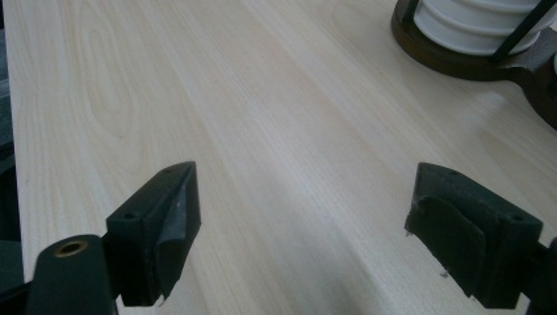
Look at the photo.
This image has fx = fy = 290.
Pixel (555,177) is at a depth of 6.1 in.
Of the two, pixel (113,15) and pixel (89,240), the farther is pixel (113,15).
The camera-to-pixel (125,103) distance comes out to 7.5 in.
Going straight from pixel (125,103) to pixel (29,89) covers 2.9 in.
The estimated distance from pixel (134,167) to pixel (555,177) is 9.3 in.
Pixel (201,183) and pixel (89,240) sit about 3.8 in from each other.
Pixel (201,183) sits 6.3 in from the camera.
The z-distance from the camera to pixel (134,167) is 6.5 in.
